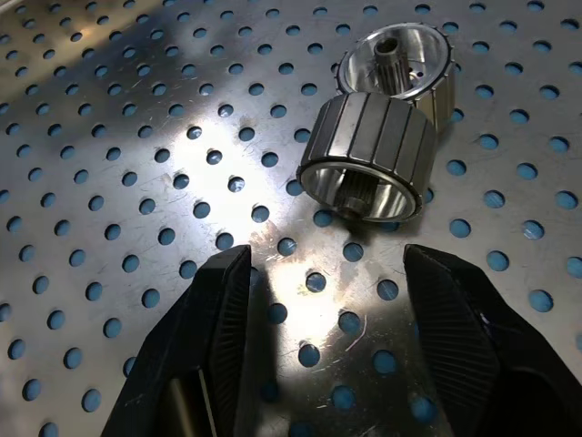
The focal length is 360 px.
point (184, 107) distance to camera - 13.9 centimetres
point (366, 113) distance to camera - 9.0 centimetres
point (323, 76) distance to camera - 13.5 centimetres
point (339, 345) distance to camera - 9.9 centimetres
